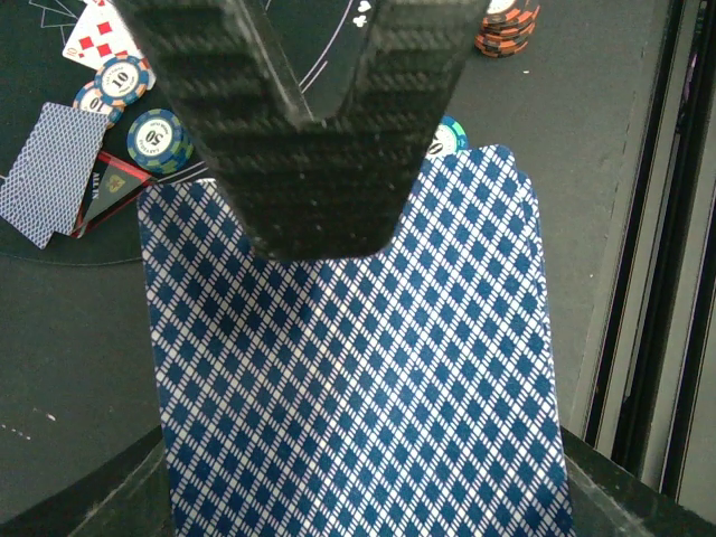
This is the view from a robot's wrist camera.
camera to the blue-backed deck at pixel column 358, row 392 distance pls
A: 2.1 cm
B: 3.1 cm
C: 4.5 cm
D: 6.6 cm
-> D
I need to know which is nearer the camera, the point at column 29, row 194 or the point at column 499, row 229.
A: the point at column 499, row 229
B: the point at column 29, row 194
-> A
What is the depth value of the point at column 401, row 480?
A: 6.6 cm
B: 2.7 cm
C: 4.2 cm
-> A
Taking depth into account, what's the distance between the blue-backed deck at pixel column 358, row 392 and the point at column 401, row 480?
A: 2.5 cm
B: 1.5 cm
-> B
What distance is the point at column 43, row 358 from the camera at?
A: 29.2 cm
B: 18.3 cm
-> A
Is the point at column 451, row 34 nearer to the point the photo was taken from than the point at column 370, row 331?
A: Yes
B: No
-> A
